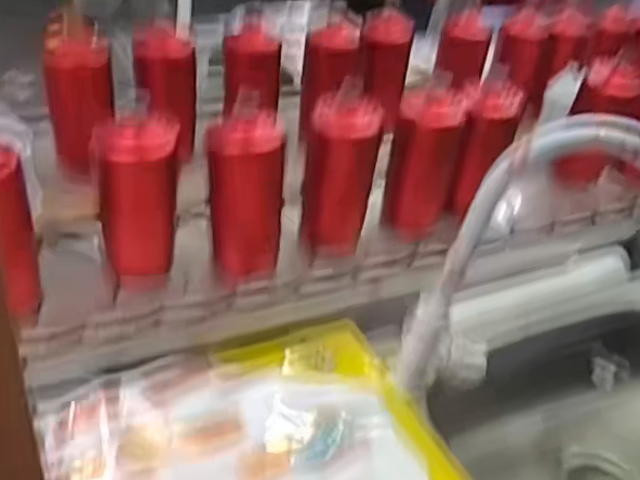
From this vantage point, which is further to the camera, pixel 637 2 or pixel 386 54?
pixel 637 2

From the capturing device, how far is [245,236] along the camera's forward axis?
0.729 m

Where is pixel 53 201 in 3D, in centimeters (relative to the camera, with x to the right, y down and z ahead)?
(-35.6, -5.1, 88.4)

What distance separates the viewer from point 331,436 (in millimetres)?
584

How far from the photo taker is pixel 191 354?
649 millimetres

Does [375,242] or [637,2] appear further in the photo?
[637,2]

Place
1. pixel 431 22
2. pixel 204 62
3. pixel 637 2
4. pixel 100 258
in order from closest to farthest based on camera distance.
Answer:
1. pixel 100 258
2. pixel 204 62
3. pixel 431 22
4. pixel 637 2

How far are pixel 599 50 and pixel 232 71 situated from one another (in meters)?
0.747

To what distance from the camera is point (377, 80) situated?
41.67 inches

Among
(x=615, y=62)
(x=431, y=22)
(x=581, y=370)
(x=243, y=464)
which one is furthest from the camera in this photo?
(x=431, y=22)

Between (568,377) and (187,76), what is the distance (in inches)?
25.25

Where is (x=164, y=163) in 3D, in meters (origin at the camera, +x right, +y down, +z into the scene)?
(-0.156, -0.077, 0.667)

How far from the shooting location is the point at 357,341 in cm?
71.5

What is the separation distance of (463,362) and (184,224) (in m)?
0.381

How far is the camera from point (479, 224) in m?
0.581

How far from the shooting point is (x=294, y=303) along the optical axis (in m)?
0.744

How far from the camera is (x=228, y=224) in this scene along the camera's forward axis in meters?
0.724

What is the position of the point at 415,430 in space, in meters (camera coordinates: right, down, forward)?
(0.086, 0.172, 0.597)

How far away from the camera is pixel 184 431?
1.864 feet

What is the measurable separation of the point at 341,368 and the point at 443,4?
3.749 feet

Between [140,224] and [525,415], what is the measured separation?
0.486m

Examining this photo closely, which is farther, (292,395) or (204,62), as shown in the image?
(204,62)

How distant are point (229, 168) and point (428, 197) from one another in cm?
29.2
